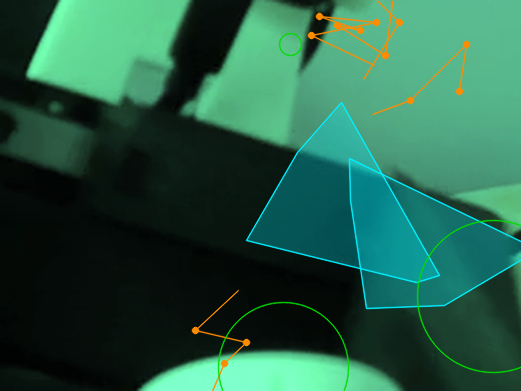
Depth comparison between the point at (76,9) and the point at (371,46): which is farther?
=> the point at (371,46)
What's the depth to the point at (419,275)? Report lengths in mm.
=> about 167 mm
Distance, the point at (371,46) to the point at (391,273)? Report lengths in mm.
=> about 572 mm
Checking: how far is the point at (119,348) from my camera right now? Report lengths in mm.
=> about 173 mm
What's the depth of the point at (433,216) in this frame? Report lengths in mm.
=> about 167 mm
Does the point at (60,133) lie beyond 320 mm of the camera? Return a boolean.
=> false
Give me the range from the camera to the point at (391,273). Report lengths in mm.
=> about 175 mm
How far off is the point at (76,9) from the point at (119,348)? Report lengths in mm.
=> about 62 mm
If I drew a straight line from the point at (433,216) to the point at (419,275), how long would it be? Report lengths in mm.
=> about 10 mm
